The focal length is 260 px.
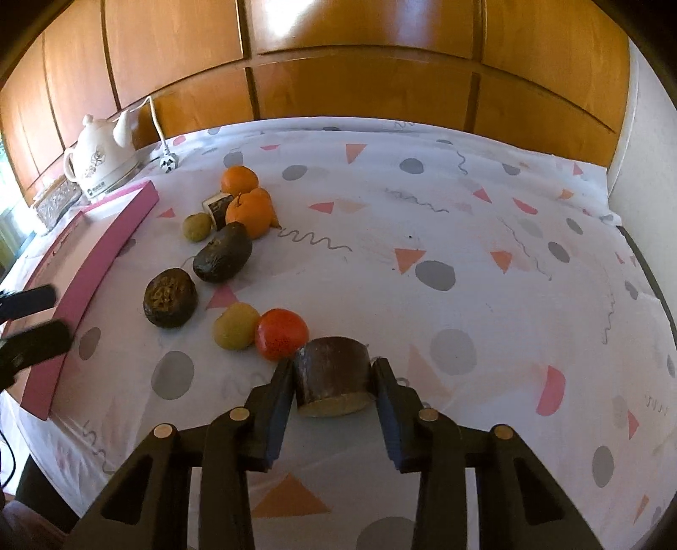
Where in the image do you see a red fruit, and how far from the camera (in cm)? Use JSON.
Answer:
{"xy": [281, 334], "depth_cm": 12.5}

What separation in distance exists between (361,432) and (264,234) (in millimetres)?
167

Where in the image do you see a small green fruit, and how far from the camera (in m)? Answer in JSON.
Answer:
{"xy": [197, 226], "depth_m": 0.198}

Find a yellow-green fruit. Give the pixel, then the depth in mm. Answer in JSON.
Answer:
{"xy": [235, 325], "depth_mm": 130}

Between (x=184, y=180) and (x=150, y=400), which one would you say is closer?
(x=150, y=400)

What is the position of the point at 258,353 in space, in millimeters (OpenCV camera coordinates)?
(-41, 33, 138)

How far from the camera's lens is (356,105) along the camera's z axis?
354 millimetres

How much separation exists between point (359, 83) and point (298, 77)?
4.06 inches

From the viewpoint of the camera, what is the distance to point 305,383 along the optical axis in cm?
10.1

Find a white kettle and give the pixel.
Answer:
[101,163]

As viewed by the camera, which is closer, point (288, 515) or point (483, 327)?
point (288, 515)

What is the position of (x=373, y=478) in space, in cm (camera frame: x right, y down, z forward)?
(1.8, 8.2, 9.4)

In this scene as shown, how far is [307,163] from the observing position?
11.19 inches

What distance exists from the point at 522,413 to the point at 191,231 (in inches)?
10.78

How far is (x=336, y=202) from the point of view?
23.5 centimetres

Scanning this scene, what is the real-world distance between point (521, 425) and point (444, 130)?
42.5cm

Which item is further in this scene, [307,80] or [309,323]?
[307,80]

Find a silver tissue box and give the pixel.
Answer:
[54,198]

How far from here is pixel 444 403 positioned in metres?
0.116

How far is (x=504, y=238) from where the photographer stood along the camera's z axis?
19.8 cm

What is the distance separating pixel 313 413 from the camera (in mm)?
104

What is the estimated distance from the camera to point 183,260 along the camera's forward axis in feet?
0.628
